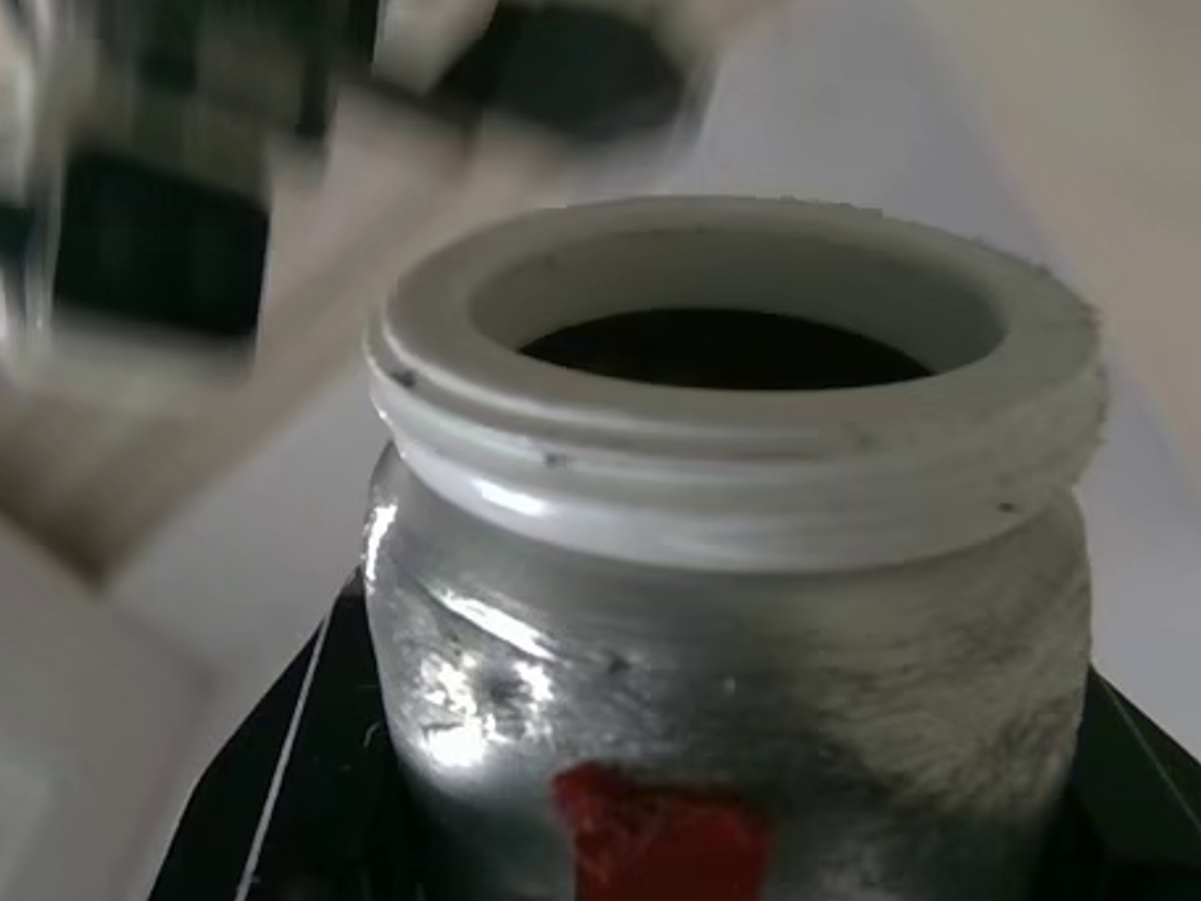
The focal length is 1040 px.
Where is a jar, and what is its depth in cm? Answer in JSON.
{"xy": [728, 554], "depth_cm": 5.4}
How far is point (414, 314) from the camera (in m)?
0.06
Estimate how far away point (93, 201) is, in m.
0.18
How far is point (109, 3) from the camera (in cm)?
16.8
